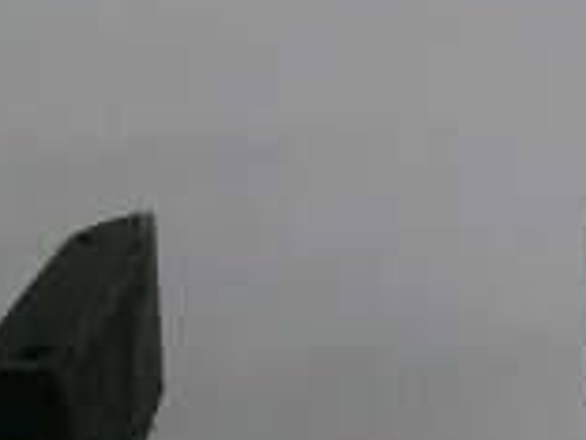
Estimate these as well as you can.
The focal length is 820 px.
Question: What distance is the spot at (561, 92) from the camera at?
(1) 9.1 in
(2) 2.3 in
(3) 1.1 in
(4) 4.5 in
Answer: (1) 9.1 in

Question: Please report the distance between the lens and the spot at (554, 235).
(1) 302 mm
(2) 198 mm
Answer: (2) 198 mm

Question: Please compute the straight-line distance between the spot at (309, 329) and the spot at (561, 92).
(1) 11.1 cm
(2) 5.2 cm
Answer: (1) 11.1 cm

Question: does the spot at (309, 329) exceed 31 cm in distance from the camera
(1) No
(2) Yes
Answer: (1) No

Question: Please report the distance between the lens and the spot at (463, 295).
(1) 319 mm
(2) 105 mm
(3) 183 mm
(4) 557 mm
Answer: (3) 183 mm

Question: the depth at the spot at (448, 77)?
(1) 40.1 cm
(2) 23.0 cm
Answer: (2) 23.0 cm

